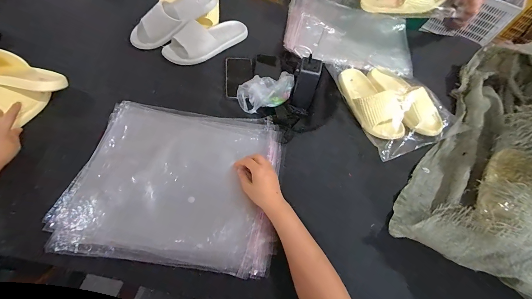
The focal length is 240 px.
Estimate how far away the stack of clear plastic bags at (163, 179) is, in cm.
50.5
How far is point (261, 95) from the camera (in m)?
0.585
